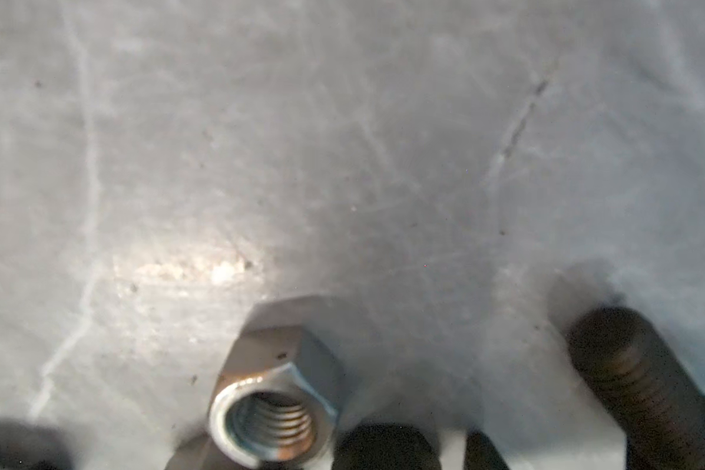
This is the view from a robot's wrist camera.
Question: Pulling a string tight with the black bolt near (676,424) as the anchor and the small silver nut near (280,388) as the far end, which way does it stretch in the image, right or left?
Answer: left

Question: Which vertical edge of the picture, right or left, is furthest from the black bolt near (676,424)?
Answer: left

